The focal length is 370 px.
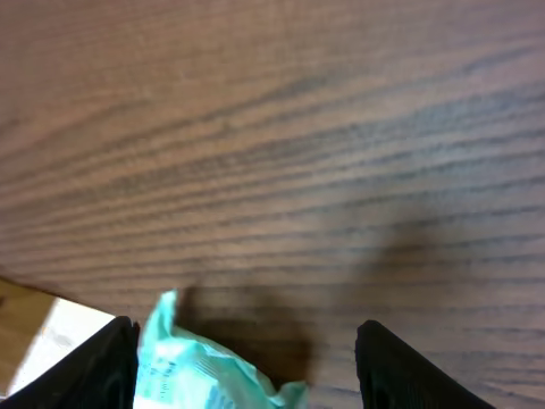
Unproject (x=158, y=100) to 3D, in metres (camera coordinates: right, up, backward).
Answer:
(-0.058, 0.052, -0.182)

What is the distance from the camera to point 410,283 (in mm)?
142

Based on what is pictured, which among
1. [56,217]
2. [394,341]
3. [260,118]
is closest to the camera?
[394,341]

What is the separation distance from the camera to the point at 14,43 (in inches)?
8.62

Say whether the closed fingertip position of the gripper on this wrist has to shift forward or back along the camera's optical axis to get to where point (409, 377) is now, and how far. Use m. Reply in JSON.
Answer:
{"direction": "back", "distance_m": 0.028}

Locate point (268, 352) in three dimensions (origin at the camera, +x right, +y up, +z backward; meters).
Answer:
(-0.002, -0.063, -0.157)

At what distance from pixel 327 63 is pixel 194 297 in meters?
0.12

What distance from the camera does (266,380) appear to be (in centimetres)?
13.8

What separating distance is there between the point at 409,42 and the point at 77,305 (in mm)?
199

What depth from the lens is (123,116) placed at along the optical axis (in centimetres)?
18.8

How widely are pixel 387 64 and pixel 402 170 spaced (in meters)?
0.04

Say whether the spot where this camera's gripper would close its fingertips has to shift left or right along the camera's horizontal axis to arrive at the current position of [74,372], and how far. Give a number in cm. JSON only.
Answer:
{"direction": "left", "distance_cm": 3.1}

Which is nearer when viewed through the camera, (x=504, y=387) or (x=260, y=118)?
(x=504, y=387)

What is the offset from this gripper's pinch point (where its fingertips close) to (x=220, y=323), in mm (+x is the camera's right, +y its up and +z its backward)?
(-19, -19, -69)

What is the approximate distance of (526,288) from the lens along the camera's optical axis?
0.13 m

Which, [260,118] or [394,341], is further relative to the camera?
[260,118]

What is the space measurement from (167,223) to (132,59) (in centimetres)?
8.9

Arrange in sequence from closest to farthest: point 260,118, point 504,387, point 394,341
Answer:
point 394,341, point 504,387, point 260,118

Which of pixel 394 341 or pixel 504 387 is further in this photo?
pixel 504 387

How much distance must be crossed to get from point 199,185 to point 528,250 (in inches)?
5.22

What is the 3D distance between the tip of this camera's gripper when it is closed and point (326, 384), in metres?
0.07

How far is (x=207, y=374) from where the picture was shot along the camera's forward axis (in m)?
0.13

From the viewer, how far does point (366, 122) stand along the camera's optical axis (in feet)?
0.49

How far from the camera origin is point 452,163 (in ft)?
0.46

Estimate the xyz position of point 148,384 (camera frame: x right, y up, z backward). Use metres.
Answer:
(-0.048, -0.069, -0.138)

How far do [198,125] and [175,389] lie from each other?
4.45 inches

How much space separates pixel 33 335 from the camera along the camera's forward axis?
181 mm
